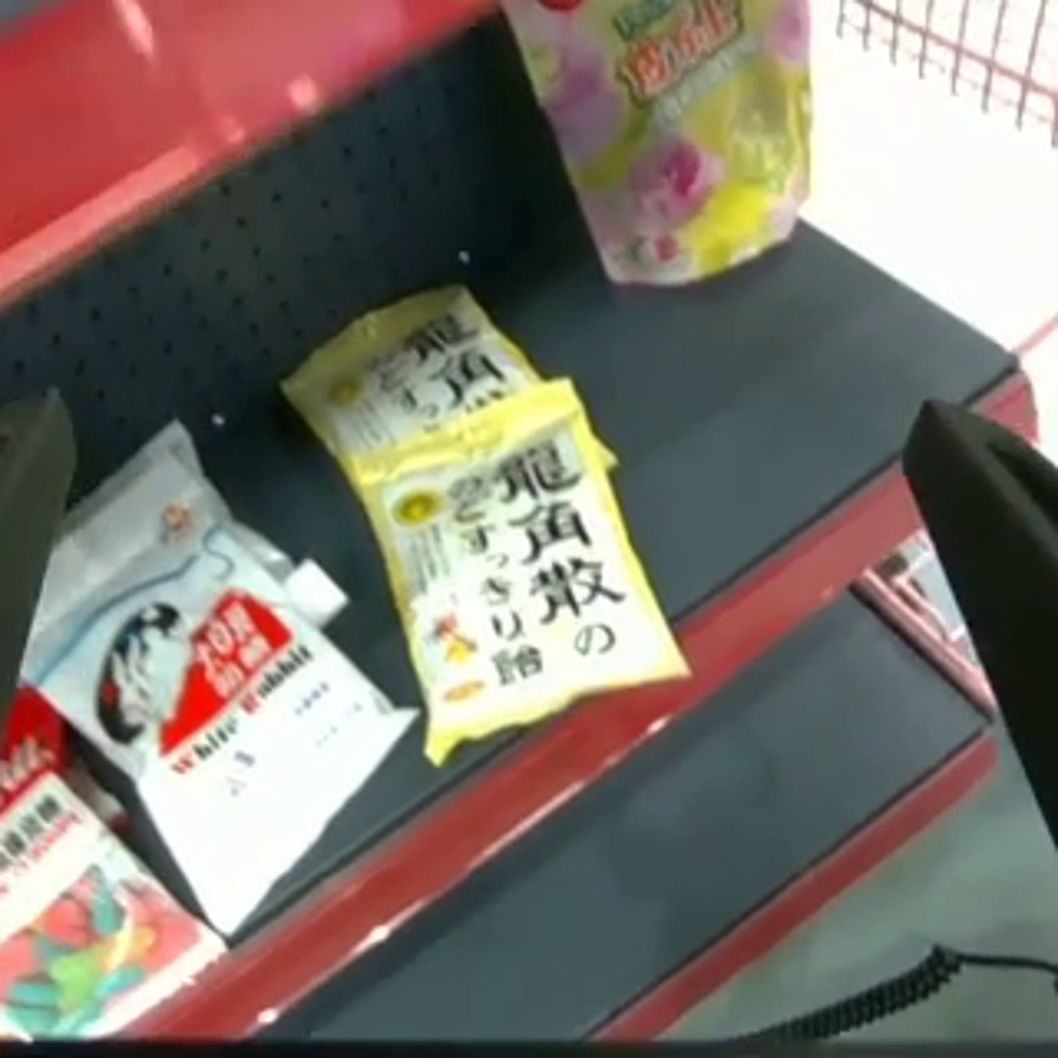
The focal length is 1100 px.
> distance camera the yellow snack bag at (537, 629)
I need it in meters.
0.535 meters.
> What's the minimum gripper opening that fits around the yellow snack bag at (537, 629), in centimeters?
Something like 12.0 centimeters.
